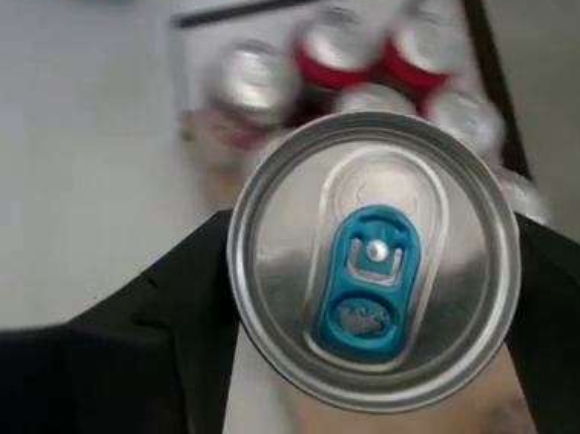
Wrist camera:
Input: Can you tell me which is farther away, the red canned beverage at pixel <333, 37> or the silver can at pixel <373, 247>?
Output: red canned beverage
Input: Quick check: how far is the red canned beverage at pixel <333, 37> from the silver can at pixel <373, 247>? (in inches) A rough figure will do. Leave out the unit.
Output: 11
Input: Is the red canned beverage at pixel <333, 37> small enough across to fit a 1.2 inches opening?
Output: No.
